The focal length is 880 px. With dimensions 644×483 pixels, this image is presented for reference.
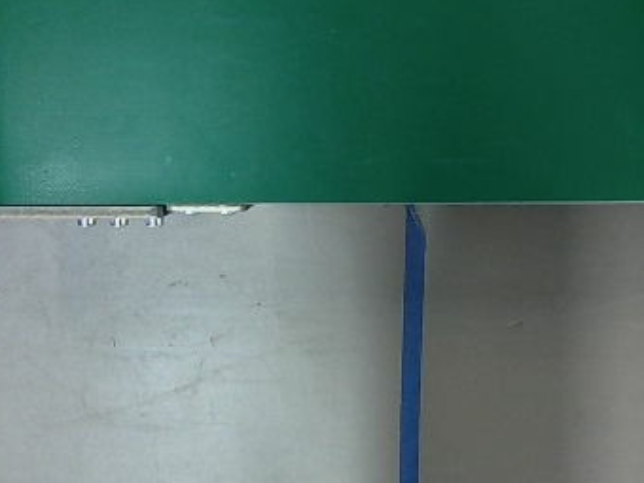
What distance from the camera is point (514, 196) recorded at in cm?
36.0

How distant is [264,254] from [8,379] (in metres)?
0.146

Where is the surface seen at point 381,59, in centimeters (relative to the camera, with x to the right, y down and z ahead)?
(2.4, -7.4, 35.8)

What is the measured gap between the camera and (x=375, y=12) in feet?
1.166

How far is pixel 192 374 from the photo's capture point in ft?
1.477

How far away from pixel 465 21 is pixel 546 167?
68 mm

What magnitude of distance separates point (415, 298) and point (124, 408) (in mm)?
159

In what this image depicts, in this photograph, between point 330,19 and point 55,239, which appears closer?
point 330,19

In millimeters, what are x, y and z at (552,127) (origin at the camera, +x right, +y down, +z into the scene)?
(95, -47, 357)

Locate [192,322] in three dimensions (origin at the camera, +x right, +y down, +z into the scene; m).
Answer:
(-0.065, 0.041, 0.446)

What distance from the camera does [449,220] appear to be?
1.419 ft

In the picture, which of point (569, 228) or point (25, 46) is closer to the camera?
point (25, 46)

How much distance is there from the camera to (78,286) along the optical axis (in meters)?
0.446

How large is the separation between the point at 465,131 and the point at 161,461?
23.4 cm

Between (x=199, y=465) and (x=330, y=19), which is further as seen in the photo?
(x=199, y=465)

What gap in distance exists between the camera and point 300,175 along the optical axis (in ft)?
1.193

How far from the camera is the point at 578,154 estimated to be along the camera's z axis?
0.358 m

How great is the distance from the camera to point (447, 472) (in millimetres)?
452

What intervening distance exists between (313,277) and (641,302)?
166 millimetres

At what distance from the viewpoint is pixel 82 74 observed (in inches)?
14.31

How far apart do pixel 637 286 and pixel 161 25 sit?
10.19 inches
